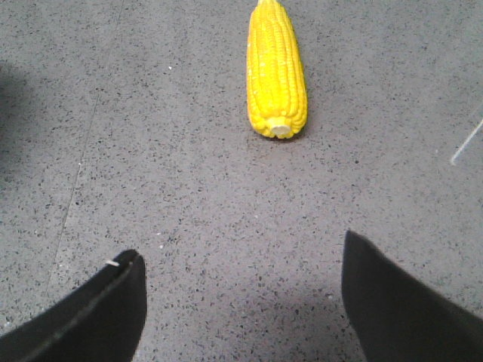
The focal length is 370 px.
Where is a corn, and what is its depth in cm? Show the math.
Location: (277, 72)
Edge pixels: (246, 69), (303, 69)
Size in the image = 303 - 246 = 57 px
Physical size ≈ 5.1 cm
Depth = focal length * physical size / size in the image = 370 * 5.1 / 57 = 33.1 cm
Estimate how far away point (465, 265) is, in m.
0.279
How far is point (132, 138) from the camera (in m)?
0.334
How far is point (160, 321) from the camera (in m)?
0.254
